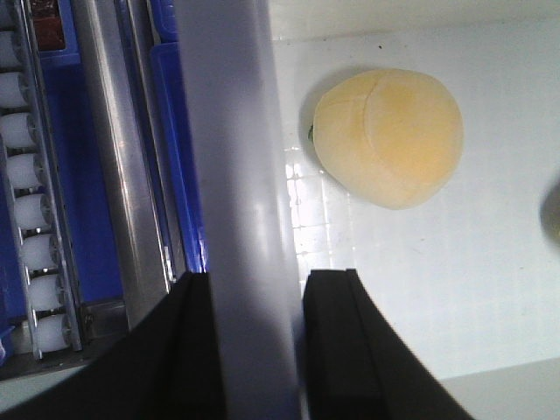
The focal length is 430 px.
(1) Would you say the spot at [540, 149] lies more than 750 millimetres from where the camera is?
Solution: No
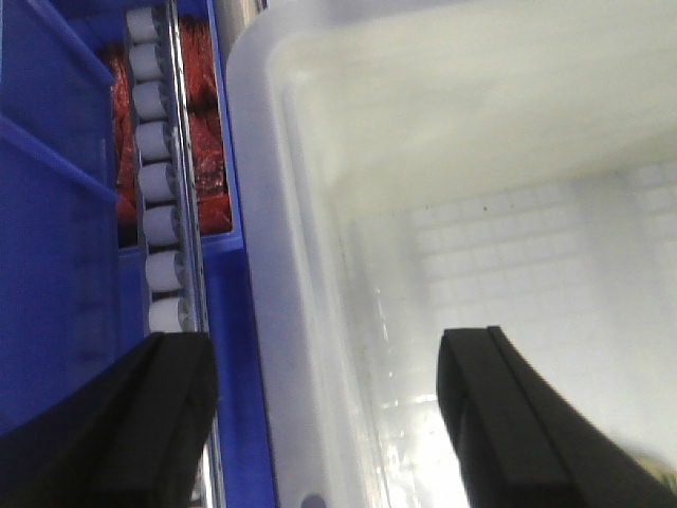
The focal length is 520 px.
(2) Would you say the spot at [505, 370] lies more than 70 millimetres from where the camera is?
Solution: Yes
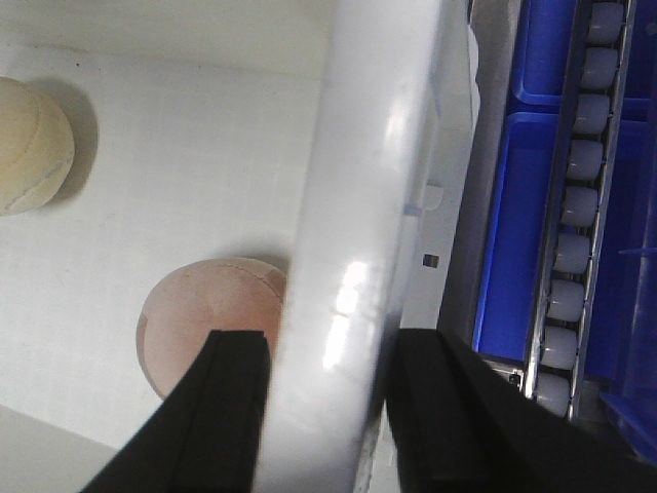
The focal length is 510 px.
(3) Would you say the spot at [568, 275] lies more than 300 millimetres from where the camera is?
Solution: Yes
